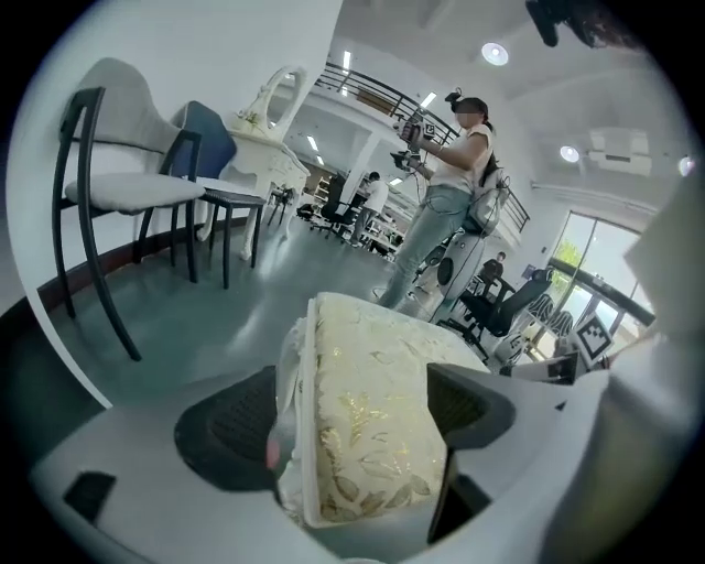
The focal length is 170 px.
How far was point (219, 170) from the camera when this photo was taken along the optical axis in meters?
0.750

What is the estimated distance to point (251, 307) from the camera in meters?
0.738

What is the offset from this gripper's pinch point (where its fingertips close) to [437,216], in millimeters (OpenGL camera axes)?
(415, 384, -627)

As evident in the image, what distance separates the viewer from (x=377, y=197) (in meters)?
3.201

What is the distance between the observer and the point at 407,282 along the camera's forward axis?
0.930 meters

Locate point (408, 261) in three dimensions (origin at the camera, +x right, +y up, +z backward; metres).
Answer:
(0.305, 0.119, -0.878)

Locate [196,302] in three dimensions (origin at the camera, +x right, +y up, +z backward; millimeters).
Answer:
(-688, -84, -578)

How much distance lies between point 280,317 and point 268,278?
368 mm

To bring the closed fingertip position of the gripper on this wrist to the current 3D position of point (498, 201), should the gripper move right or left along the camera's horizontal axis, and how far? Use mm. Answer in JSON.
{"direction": "right", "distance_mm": 708}

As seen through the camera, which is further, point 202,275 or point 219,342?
point 202,275

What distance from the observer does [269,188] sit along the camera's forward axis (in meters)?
0.931

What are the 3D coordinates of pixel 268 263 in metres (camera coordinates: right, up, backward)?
(-0.638, 0.149, -1.186)

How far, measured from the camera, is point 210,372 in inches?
15.82

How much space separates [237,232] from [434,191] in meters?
1.650

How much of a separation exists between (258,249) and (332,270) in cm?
73.5

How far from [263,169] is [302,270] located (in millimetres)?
810

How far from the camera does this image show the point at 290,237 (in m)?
2.038

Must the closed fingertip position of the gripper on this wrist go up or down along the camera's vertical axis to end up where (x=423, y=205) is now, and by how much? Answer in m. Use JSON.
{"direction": "up", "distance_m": 0.472}

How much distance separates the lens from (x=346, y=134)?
373.6 centimetres

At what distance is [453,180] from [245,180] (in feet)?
3.951

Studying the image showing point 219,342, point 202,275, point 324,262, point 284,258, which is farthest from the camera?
point 324,262

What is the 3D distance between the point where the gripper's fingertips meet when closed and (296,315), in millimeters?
818

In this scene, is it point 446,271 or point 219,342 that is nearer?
point 219,342

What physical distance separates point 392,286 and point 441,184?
0.620 meters

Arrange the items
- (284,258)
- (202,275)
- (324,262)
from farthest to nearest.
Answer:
(324,262) > (284,258) > (202,275)

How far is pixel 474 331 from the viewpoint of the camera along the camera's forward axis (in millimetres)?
1430

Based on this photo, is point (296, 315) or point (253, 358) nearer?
point (253, 358)
